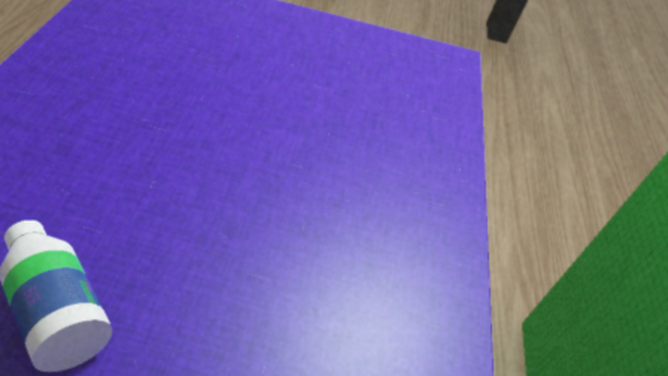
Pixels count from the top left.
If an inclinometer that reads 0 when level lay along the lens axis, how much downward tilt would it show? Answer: ~43°.
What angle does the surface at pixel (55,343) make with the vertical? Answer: ~0°.
